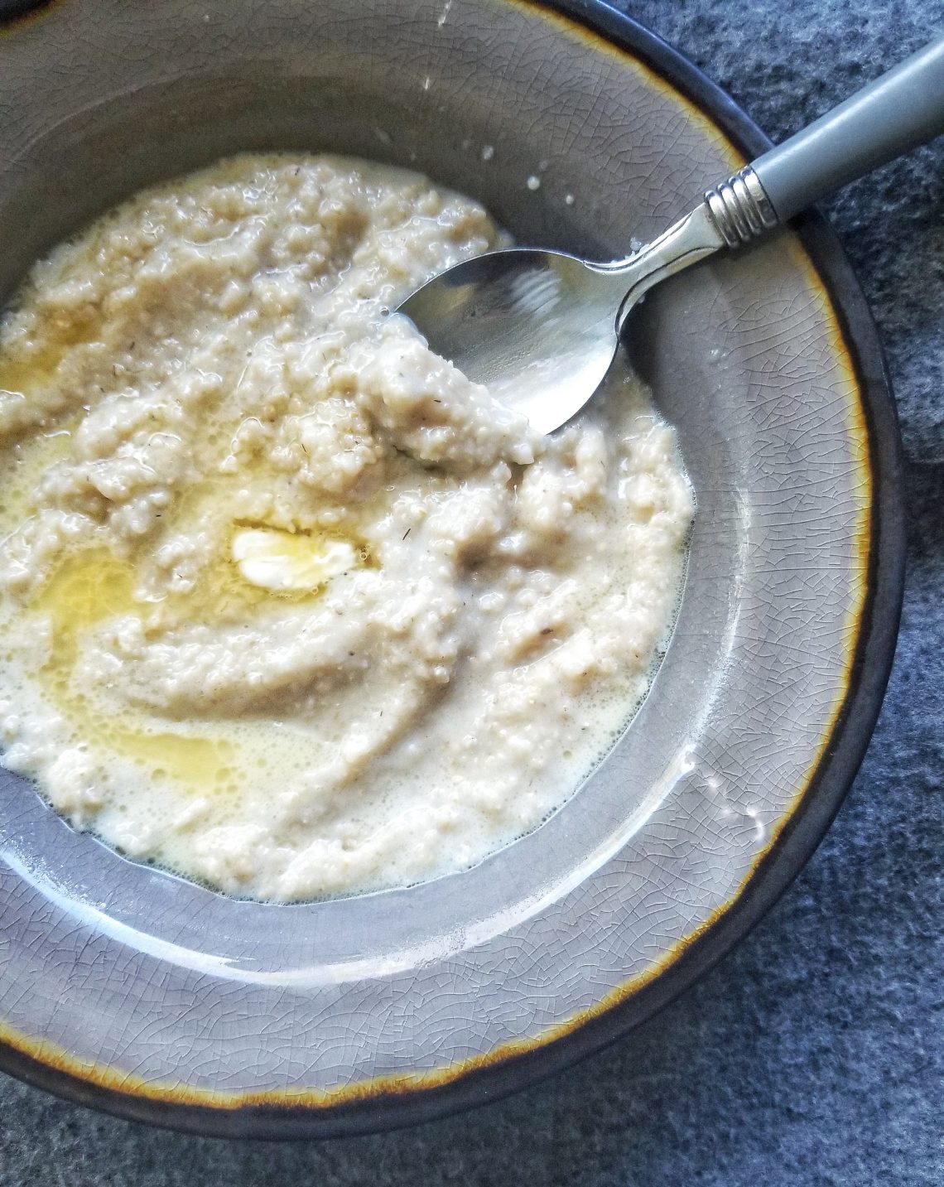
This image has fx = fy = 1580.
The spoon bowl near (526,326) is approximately 1.4 in in width.
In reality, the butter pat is 0.5 in wide.
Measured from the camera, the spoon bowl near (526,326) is 14.1 in away.
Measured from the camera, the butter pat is 14.2 in away.
